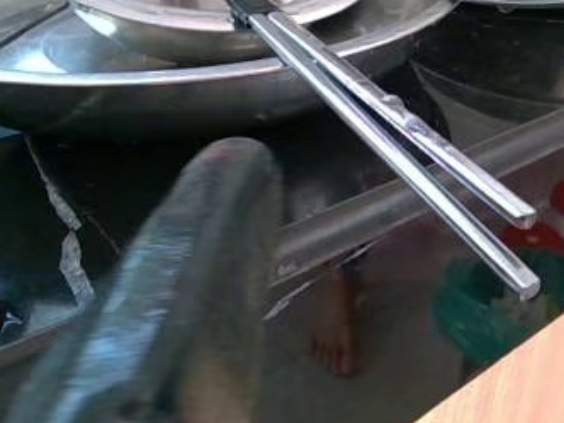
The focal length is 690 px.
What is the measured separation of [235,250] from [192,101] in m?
0.09

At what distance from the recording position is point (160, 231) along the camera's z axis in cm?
7.6

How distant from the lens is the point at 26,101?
159 millimetres

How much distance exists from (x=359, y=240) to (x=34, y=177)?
7.9 centimetres

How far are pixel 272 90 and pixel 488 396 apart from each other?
0.654ft

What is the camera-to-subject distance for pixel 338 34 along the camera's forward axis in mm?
195

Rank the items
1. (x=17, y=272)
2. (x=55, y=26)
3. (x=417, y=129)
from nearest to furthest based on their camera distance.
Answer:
(x=417, y=129)
(x=17, y=272)
(x=55, y=26)

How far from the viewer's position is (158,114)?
161mm

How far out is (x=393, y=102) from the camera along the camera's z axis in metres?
0.13

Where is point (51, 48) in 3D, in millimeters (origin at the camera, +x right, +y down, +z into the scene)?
(-69, -49, 210)

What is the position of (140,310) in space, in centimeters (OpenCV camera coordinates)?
(-1.3, 0.9, 6.5)

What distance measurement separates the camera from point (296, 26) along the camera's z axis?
0.16 meters

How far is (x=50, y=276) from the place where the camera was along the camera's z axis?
0.474 ft

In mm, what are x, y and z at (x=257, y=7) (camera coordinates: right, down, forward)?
(-6, -51, 167)

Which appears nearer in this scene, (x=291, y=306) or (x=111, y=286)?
(x=111, y=286)

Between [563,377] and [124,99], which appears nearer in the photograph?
[124,99]

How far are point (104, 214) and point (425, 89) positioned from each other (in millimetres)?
106

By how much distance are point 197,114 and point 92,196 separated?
0.03 meters

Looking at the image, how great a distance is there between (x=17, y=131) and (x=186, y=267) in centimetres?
13.2

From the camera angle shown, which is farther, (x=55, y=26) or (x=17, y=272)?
(x=55, y=26)

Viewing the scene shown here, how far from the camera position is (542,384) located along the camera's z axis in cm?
33.5

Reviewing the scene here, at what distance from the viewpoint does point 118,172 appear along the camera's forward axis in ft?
0.57

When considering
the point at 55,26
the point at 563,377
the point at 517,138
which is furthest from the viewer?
the point at 563,377
